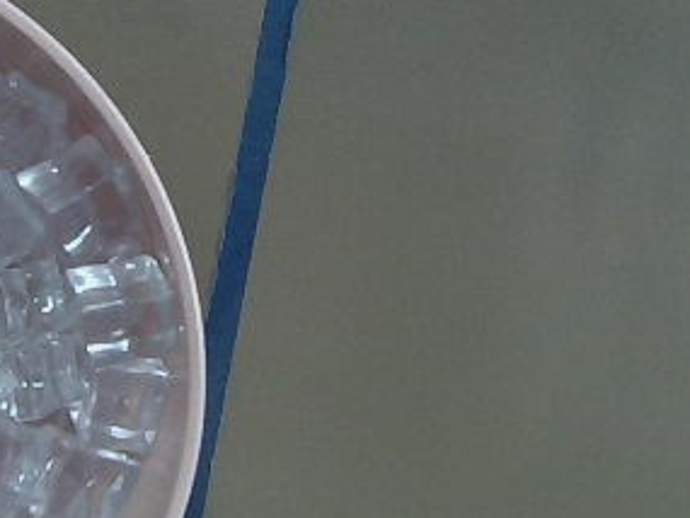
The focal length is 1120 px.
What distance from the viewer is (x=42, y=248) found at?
11.21 inches

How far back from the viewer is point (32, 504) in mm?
291

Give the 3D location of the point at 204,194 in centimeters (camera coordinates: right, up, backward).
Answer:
(-4.3, 2.0, -34.0)

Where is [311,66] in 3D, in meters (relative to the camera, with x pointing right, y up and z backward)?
(-0.010, 0.058, -0.339)

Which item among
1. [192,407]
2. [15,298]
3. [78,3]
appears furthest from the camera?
[78,3]

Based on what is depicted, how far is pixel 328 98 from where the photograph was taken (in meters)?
0.340

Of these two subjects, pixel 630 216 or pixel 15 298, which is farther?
pixel 630 216

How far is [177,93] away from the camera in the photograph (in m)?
0.338

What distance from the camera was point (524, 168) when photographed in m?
0.344

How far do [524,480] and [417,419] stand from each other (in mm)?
38

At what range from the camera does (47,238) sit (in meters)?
0.284

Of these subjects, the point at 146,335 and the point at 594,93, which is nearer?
the point at 146,335

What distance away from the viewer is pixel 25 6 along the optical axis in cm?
33.4

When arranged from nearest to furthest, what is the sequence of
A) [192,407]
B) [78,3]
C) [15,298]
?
1. [192,407]
2. [15,298]
3. [78,3]

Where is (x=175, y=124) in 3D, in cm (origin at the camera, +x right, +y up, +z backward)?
(-5.2, 4.1, -33.8)

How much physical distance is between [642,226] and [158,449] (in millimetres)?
162

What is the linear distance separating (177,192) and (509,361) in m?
0.114

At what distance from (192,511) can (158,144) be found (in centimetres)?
11.4

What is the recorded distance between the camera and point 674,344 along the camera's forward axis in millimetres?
349

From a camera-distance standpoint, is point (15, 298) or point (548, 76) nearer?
point (15, 298)

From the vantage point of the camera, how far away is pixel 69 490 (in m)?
0.291

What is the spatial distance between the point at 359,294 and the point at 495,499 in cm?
7.6
